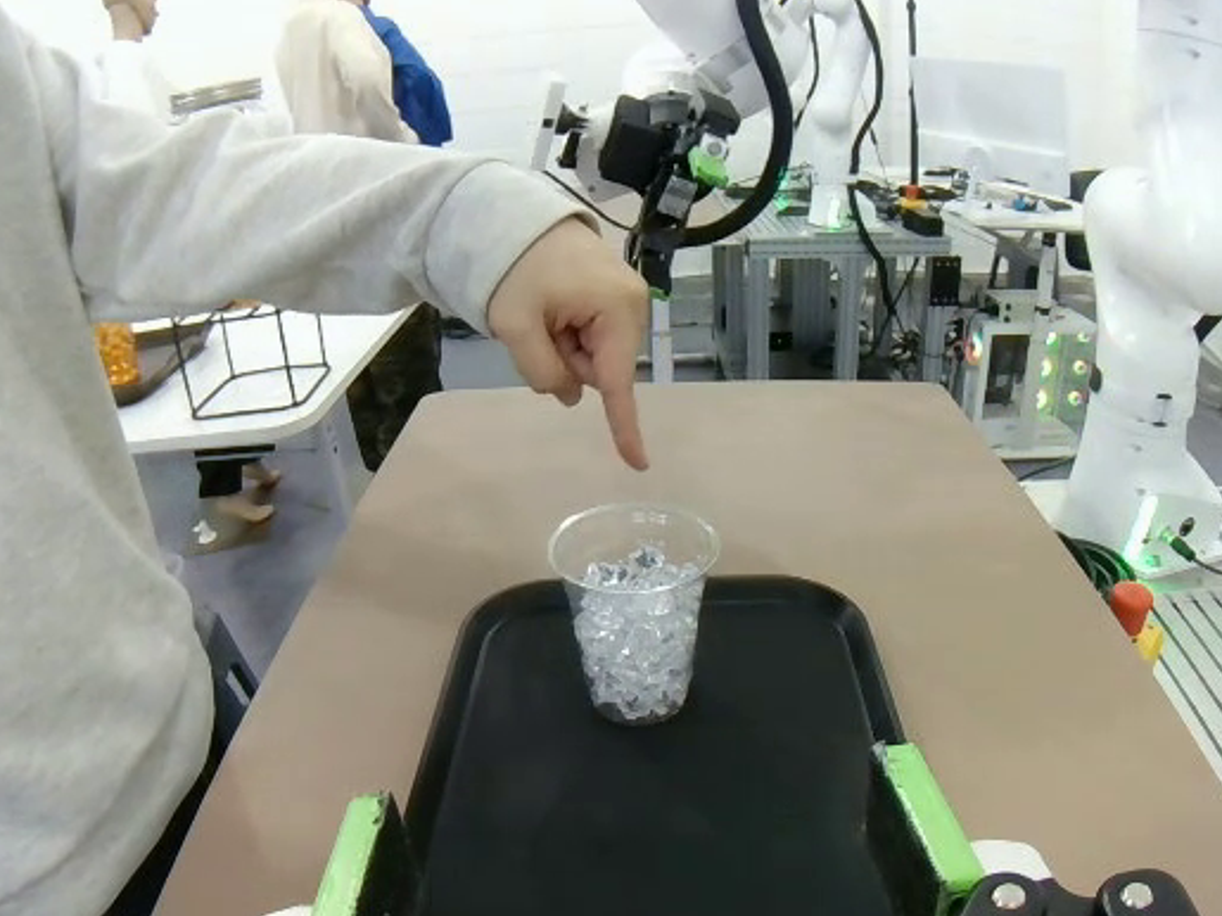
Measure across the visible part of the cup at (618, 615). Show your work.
Real span ≈ 12.2 cm
Endpoints: (598, 711), (643, 504)
Apparent span = sqrt((643 - 598)^2 + (711 - 504)^2) = 212 px
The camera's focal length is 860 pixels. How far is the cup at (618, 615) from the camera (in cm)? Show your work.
Depth = focal length * real span / apparent span = 860 * 12.2 / 212 = 49.5 cm
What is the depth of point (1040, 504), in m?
0.903
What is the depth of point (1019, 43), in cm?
348.9
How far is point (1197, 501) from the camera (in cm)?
78.0
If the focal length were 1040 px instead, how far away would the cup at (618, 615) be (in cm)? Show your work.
Depth = focal length * real span / apparent span = 1040 * 12.2 / 212 = 59.8 cm
